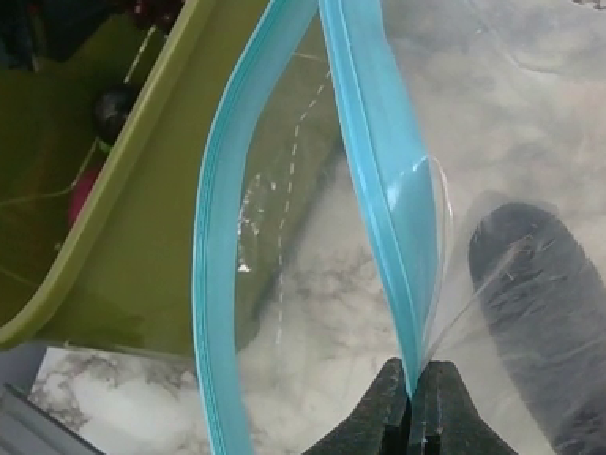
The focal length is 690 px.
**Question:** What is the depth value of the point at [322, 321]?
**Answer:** 48.8 cm

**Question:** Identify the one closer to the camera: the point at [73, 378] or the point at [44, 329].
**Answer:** the point at [44, 329]

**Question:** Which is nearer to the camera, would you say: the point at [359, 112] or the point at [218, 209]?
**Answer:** the point at [359, 112]

